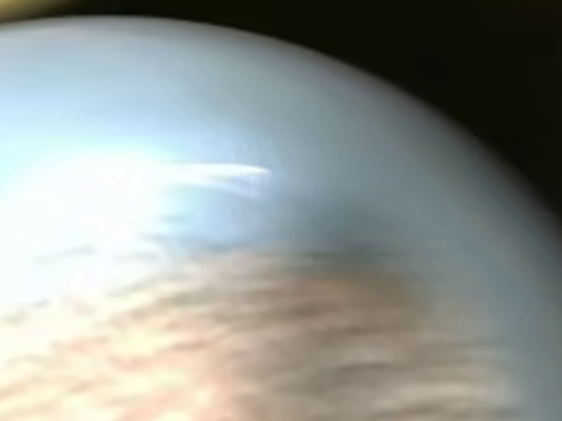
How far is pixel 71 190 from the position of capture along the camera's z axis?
0.425 ft

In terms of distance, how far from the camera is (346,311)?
126 millimetres

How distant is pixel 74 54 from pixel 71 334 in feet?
0.140

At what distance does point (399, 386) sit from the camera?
0.414 ft

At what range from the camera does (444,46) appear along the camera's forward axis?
12.4cm

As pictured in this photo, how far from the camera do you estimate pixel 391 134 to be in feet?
0.410

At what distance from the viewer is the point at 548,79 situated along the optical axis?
12.3 cm

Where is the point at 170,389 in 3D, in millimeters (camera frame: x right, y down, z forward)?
(-17, 28, 129)

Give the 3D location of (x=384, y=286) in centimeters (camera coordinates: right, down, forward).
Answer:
(1.6, 1.2, 12.6)

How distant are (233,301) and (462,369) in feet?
0.123

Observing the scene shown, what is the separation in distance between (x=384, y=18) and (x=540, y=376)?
6.1 centimetres

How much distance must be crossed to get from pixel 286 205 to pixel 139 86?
27mm

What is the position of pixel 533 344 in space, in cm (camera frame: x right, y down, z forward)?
(4.0, 2.1, 12.5)

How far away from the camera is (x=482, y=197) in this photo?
0.409ft

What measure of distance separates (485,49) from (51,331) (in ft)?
0.264

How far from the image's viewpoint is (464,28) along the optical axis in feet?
0.405

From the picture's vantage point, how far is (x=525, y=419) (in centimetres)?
12.5
